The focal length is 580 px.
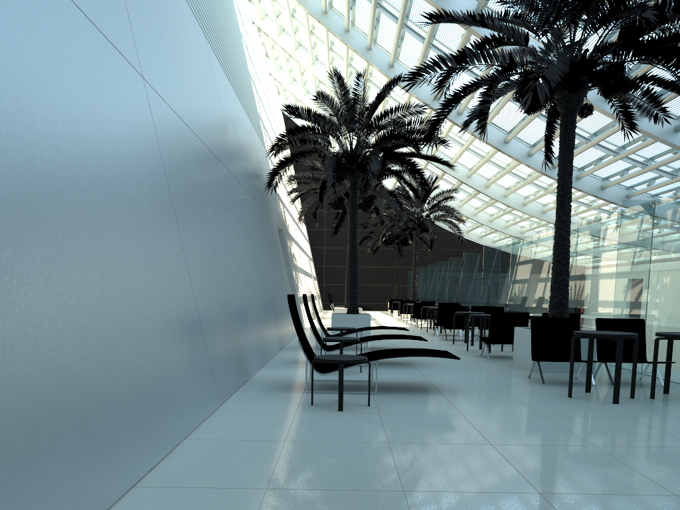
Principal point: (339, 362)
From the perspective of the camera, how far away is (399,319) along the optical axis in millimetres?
27481

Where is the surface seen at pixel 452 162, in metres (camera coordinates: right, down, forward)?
(4.97, -8.86, 25.59)

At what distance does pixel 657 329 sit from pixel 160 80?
751cm

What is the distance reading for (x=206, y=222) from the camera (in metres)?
7.16

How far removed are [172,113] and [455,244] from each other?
113 ft

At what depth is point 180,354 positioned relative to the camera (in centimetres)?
495

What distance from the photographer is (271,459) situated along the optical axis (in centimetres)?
409

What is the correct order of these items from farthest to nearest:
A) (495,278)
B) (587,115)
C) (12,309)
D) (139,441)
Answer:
(495,278) > (587,115) > (139,441) > (12,309)

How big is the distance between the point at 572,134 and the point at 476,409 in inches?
221

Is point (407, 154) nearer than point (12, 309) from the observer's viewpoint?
No

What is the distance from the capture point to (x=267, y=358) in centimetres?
981

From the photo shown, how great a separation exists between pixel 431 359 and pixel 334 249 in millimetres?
29759

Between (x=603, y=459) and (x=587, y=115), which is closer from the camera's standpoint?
(x=603, y=459)

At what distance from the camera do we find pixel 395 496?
339 centimetres

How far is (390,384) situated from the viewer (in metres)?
7.55

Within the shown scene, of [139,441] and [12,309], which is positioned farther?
[139,441]

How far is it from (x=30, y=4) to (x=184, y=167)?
3134 millimetres

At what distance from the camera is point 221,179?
8.87 metres

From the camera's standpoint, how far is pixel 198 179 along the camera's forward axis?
7.20 metres

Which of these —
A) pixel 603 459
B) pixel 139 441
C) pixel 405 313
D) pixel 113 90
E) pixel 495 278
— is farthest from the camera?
pixel 405 313

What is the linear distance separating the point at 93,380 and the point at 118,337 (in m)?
0.55

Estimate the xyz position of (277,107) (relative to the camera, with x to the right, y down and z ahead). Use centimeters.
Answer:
(-353, -1439, 3260)

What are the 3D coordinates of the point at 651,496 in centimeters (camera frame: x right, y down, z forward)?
(186, 80, 346)
